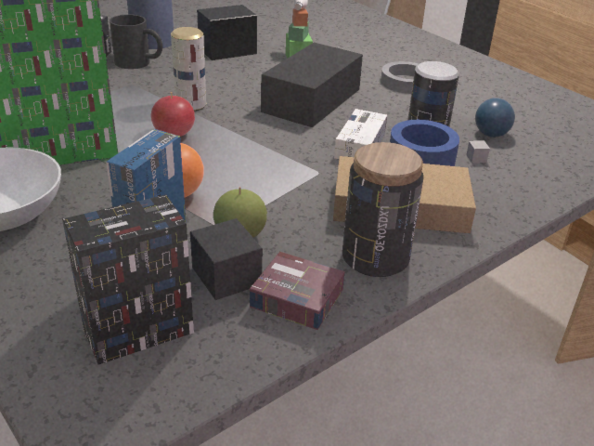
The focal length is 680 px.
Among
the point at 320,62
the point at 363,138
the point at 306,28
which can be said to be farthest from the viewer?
the point at 306,28

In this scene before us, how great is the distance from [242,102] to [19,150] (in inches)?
16.26

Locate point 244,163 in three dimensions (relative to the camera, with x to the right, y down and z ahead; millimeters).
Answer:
(-81, -91, 1057)

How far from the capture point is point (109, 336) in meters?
0.699

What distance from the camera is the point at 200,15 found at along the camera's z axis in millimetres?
1380

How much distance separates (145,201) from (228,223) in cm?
15.2

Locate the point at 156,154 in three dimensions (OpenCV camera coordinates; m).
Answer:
(-0.153, -0.074, 0.752)

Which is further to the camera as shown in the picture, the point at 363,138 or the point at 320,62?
the point at 320,62

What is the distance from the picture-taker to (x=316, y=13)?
166.7cm

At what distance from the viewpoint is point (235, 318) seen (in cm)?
77.6

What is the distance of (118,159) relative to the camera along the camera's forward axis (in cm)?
73.7

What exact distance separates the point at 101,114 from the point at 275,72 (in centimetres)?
31.4

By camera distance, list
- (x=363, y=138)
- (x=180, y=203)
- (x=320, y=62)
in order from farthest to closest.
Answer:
1. (x=320, y=62)
2. (x=363, y=138)
3. (x=180, y=203)

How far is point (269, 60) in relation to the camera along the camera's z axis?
1405mm

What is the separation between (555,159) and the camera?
1.113m

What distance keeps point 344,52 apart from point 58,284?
2.303 feet

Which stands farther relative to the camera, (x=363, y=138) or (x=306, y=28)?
(x=306, y=28)

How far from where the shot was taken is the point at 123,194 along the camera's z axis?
2.453 feet

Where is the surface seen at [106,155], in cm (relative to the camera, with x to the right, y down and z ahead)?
(-28.9, -10.2, 105.0)

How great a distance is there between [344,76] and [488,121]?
0.883 feet

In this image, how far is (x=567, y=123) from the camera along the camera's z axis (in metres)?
1.227

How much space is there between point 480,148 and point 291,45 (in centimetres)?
48.8

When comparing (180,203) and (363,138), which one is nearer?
(180,203)
